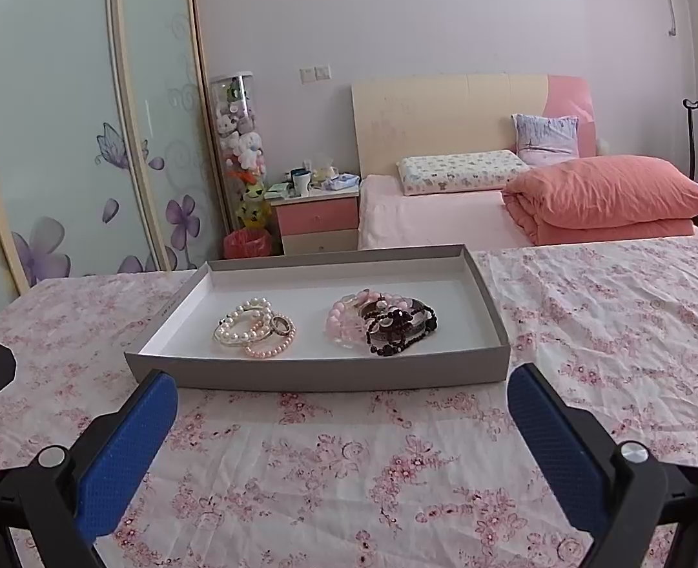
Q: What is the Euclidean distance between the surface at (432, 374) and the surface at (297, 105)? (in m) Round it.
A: 2.2 meters.
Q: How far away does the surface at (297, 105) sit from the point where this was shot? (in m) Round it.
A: 2.1 meters.
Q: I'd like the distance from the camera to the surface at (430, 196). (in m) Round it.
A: 1.8 meters.
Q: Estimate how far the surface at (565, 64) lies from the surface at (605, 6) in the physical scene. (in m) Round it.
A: 0.6 meters.
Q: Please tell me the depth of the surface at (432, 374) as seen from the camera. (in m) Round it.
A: 0.3 meters.
